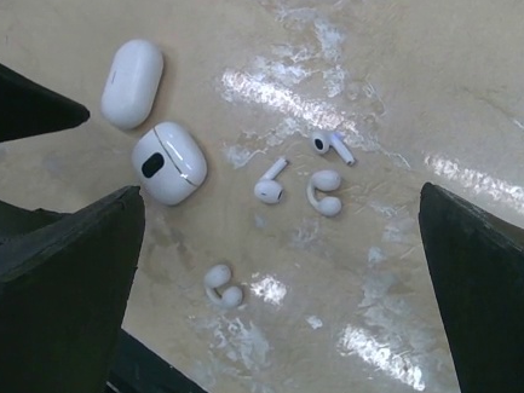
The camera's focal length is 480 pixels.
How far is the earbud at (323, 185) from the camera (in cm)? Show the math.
Physical span ≈ 2.7 cm
Endpoints: (323, 170), (324, 215)
Span in pixels = √((324 - 323)² + (215 - 170)²) = 45 px
Distance = focal length × physical span / span in pixels = 480 × 2.7 / 45 = 28.8 cm
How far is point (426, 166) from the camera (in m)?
0.281
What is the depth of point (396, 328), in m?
0.267
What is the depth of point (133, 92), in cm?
33.6
